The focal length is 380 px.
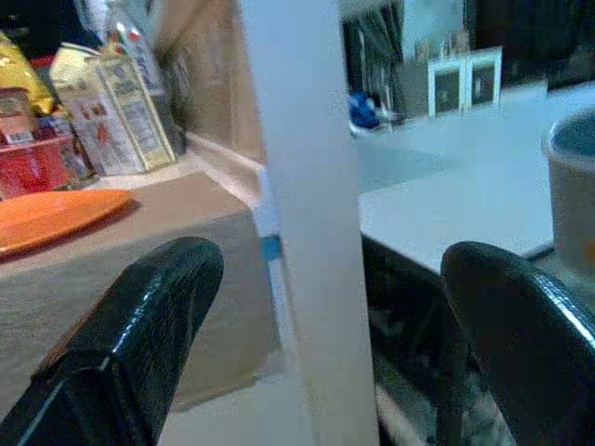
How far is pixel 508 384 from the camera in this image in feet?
0.250

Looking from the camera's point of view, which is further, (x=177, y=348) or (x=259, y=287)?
(x=259, y=287)

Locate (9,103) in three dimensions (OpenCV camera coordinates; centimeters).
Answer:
(-40.5, -16.6, 52.3)

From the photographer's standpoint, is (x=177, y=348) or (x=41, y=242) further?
(x=41, y=242)

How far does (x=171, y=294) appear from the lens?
2.85 inches

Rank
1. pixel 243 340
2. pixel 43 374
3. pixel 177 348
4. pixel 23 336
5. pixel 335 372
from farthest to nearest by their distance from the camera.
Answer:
pixel 335 372 → pixel 243 340 → pixel 23 336 → pixel 177 348 → pixel 43 374

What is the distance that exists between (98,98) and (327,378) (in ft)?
1.758

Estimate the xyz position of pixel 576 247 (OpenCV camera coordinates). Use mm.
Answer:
(179, 16, 245)

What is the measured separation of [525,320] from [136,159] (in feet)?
2.128

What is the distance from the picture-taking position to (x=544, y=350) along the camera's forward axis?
0.216ft

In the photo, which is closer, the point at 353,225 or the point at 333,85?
the point at 333,85

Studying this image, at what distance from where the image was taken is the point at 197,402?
39.9cm

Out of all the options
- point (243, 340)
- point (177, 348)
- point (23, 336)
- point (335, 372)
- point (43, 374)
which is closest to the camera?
point (43, 374)

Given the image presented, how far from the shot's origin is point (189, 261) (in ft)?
0.274

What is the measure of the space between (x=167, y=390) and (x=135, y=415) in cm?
1.2

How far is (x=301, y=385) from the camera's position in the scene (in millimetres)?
448

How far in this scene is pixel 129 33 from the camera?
570 millimetres

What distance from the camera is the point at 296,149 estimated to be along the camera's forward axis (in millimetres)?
342

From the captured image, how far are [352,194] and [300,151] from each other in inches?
2.82

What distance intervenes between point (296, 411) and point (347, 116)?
13.73 inches

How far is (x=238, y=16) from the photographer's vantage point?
0.302 metres

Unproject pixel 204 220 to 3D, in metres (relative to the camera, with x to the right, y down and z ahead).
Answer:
(-0.086, -0.002, 0.337)

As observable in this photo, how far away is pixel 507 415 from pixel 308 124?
0.292m
